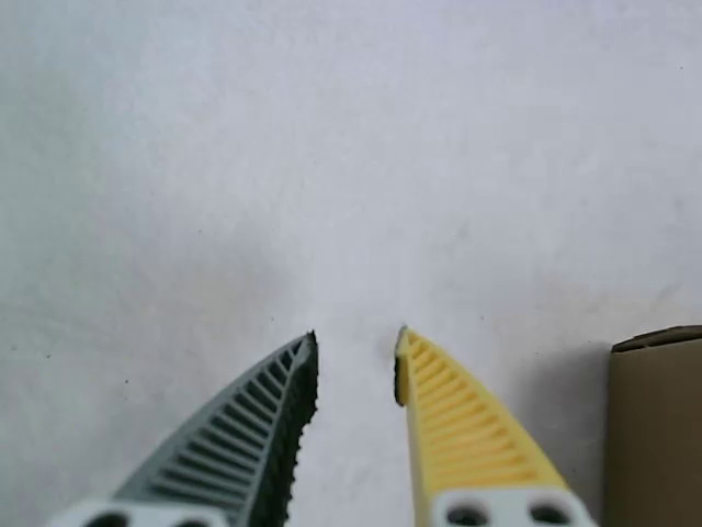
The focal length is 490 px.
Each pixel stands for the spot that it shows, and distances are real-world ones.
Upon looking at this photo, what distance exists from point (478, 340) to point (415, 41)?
0.447 feet

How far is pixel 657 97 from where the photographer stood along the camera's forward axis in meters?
0.234

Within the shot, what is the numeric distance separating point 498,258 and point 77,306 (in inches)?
6.41

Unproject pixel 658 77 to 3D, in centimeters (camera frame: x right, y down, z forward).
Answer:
(14.7, -8.9, 23.7)

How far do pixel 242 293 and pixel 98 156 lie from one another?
79 mm

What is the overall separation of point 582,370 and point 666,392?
0.035 metres

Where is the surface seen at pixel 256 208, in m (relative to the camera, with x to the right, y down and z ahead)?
(-0.038, -0.022, 0.197)

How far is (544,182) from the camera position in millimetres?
215

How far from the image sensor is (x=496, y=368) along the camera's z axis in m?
0.193

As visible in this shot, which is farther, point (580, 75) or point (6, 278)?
point (580, 75)

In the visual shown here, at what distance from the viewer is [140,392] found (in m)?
0.176

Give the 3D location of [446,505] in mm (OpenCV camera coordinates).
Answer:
(16, 40, 82)

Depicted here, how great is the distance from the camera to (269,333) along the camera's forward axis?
0.186 meters

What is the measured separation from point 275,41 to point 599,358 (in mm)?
190

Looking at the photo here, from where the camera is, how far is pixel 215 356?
18.2 cm

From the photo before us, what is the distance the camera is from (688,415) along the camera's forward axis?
0.151 meters

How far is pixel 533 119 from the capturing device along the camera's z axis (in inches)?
8.76

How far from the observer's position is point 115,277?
184 mm

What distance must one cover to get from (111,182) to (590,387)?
20.3cm

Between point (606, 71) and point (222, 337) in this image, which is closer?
point (222, 337)

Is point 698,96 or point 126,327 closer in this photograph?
point 126,327
